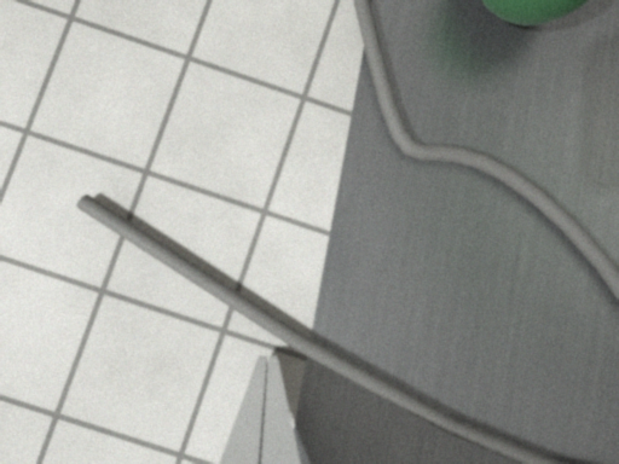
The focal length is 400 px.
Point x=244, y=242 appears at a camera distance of 128 mm.
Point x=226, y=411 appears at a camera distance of 125 mm.
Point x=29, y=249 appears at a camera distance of 125 mm.
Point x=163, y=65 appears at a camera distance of 131 mm.
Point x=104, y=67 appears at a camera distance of 130 mm.
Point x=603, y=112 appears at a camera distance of 135 mm.
